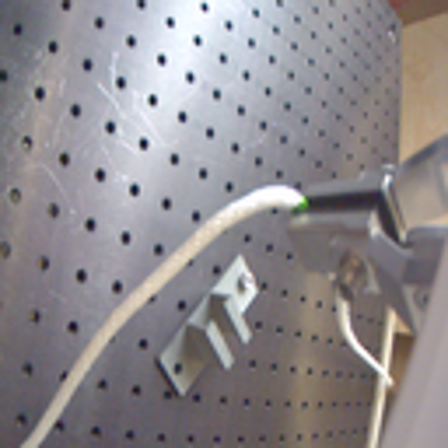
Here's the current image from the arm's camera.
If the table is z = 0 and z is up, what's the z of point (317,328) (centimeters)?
0.0 cm
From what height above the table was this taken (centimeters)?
22.7 cm
